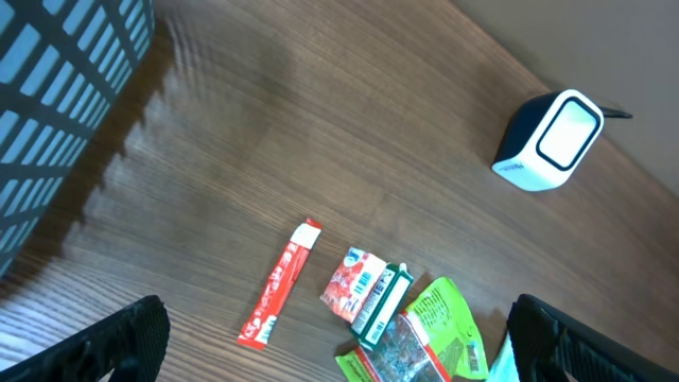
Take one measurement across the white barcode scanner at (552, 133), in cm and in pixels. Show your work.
True span ~ 10.6 cm
Edge pixels: (523, 104), (579, 160)
Span in the image = sqrt((579 - 523)**2 + (160 - 104)**2) = 79 px
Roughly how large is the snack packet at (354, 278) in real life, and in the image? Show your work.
True span ~ 7.2 cm
Edge pixels: (334, 312), (369, 254)
Span in the image = sqrt((369 - 334)**2 + (312 - 254)**2) = 68 px
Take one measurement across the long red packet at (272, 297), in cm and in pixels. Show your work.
True span ~ 15.2 cm
Edge pixels: (249, 346), (310, 220)
Span in the image = sqrt((310 - 249)**2 + (346 - 220)**2) = 140 px
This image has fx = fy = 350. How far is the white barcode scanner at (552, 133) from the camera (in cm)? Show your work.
Depth = focal length * true span / span in the image = 350 * 10.6 / 79 = 47.0 cm
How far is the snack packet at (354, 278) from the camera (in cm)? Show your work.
Depth = focal length * true span / span in the image = 350 * 7.2 / 68 = 37.1 cm
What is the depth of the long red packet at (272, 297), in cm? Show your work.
Depth = focal length * true span / span in the image = 350 * 15.2 / 140 = 38.0 cm
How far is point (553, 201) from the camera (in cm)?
53.8
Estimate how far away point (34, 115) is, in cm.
18.1
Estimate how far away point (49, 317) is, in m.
0.318
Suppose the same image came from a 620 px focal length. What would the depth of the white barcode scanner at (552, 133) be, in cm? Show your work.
Depth = focal length * true span / span in the image = 620 * 10.6 / 79 = 83.2 cm
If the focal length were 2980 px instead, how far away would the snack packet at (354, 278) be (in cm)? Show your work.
Depth = focal length * true span / span in the image = 2980 * 7.2 / 68 = 315.5 cm
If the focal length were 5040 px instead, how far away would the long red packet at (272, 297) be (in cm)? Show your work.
Depth = focal length * true span / span in the image = 5040 * 15.2 / 140 = 547.2 cm
